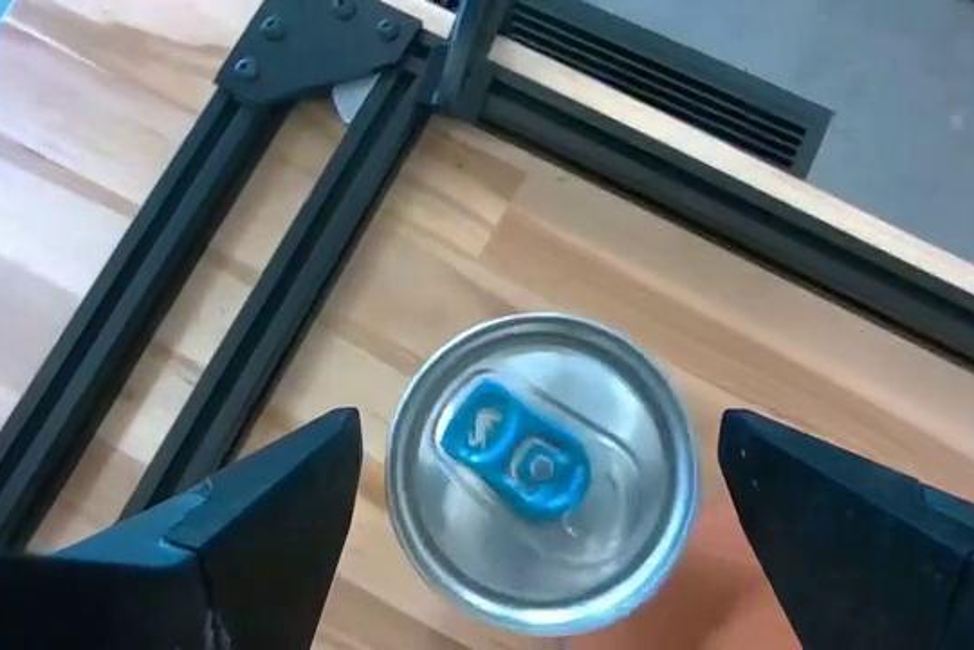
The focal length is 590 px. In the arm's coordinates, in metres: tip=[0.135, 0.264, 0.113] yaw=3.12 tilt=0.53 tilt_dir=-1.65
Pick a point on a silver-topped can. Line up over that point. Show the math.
Silver-topped can: at (540, 473)
Where the gripper would land: (544, 432)
Error right in the picture ≈ -0.002 m
Error up in the picture ≈ -0.006 m
Picture right, in the arm's axes = (cos(yaw), sin(yaw)) = (cos(3.12), sin(3.12)) = (-1.000, 0.022)
Picture up, in the arm's axes = (-sin(yaw), cos(yaw)) = (-0.022, -1.000)
Move = error right × picture right + error up × picture up = -0.002 × (-1.000, 0.022) + (-0.006) × (-0.022, -1.000) = (0.002, 0.006) m
Target = tip + move = (0.135, 0.264) + (0.002, 0.006) = (0.137, 0.270) m
Distance to move = √(0.002² + 0.006²) = 0.006 m
Lined up to begin with (within 0.02 m)? 0.006 < 0.02, so yes
